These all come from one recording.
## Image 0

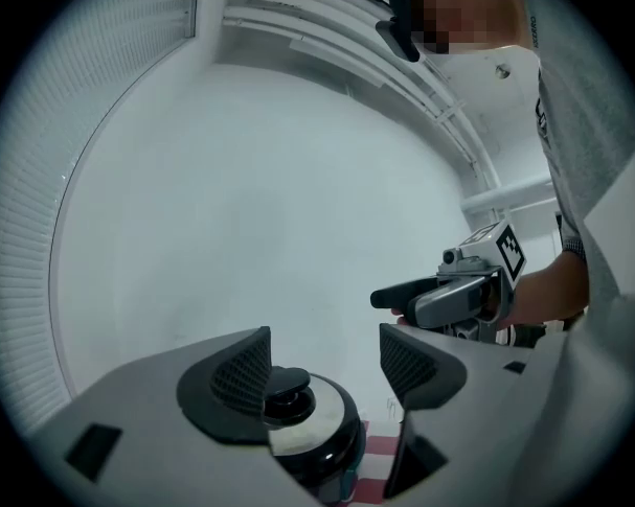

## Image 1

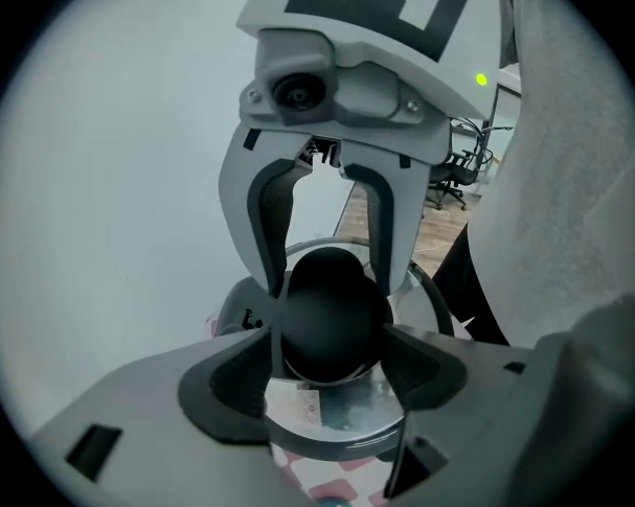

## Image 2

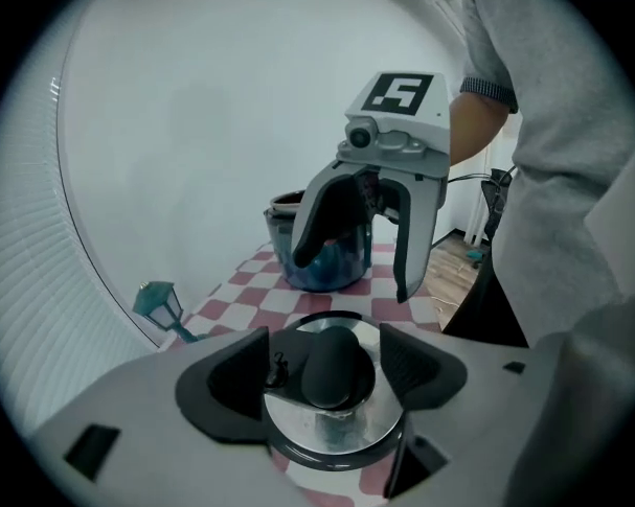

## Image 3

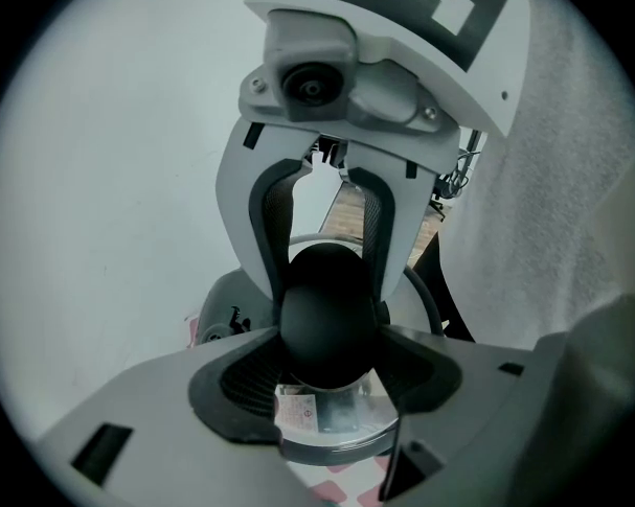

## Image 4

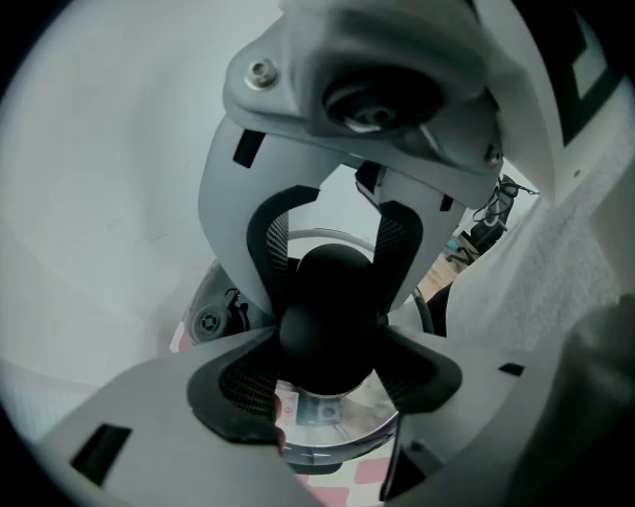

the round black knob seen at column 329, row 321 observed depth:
83mm
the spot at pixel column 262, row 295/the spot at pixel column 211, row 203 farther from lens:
the spot at pixel column 262, row 295
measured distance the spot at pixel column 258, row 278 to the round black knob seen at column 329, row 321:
47mm
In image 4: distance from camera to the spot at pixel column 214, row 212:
66mm
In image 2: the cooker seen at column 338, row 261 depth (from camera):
319mm
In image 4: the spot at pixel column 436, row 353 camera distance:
48mm
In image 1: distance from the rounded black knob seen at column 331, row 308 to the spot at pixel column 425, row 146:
103mm
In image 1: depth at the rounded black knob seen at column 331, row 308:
68mm
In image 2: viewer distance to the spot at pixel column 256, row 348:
66mm
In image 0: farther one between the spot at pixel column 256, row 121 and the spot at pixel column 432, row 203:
the spot at pixel column 432, row 203
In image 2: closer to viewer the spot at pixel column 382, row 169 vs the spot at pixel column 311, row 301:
the spot at pixel column 382, row 169
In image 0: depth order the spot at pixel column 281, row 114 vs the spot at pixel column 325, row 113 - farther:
the spot at pixel column 325, row 113
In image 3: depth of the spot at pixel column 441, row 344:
51mm
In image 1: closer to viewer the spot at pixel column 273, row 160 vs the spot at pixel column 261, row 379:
the spot at pixel column 261, row 379
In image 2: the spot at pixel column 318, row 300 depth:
347mm
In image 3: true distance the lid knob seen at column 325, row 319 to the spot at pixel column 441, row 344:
60mm
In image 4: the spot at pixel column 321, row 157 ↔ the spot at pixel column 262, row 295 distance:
86mm
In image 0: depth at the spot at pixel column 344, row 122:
825mm
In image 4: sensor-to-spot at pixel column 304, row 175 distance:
57mm
